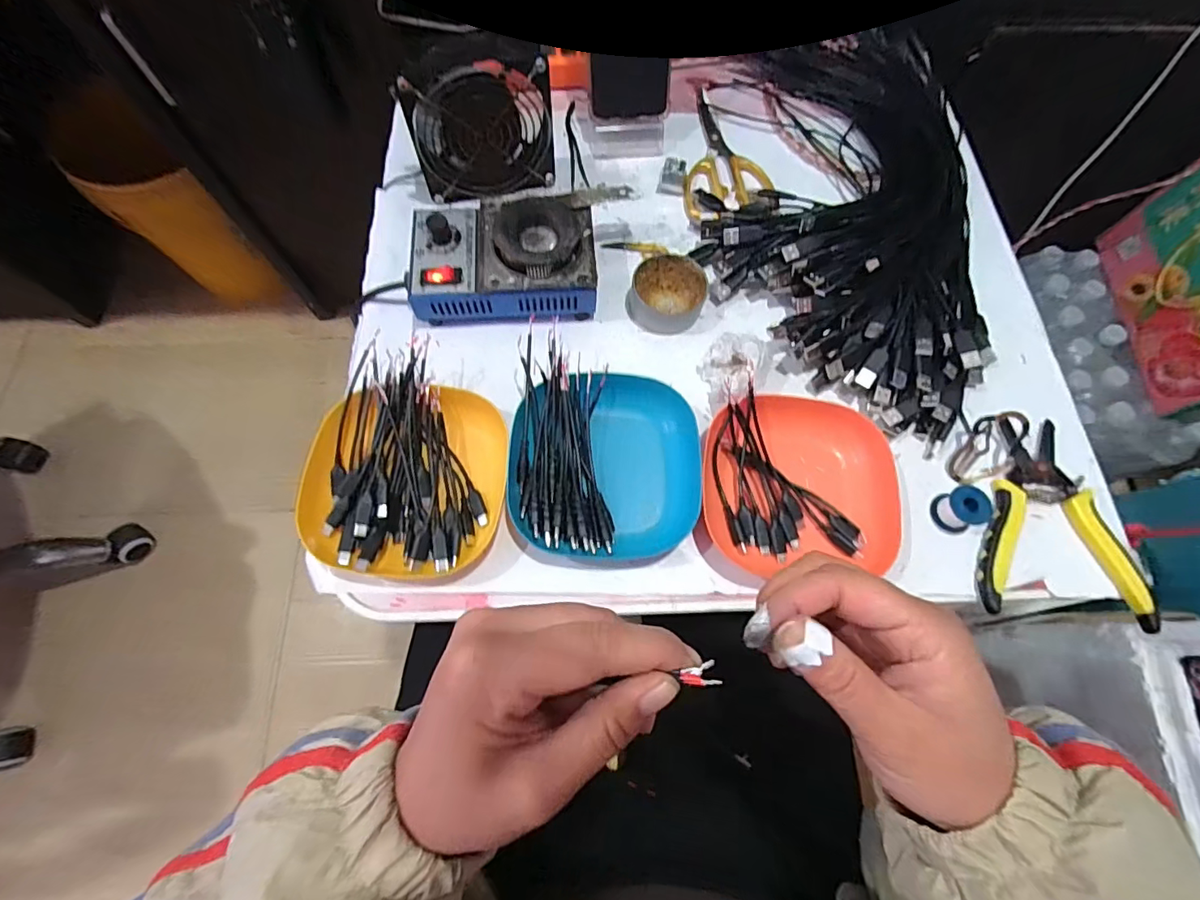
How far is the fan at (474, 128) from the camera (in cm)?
44.7
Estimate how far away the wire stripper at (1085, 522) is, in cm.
39.3
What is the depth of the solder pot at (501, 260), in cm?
43.4
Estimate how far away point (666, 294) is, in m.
0.437
